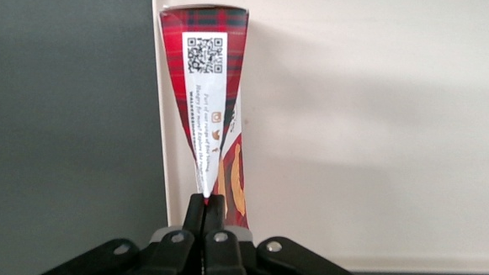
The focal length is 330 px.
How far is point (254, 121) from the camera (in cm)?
27.1
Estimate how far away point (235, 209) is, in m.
0.19
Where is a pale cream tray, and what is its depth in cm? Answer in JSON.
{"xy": [361, 108], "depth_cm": 26.4}
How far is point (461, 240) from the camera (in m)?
0.29
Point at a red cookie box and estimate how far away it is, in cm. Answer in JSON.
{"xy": [206, 92], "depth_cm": 14.3}
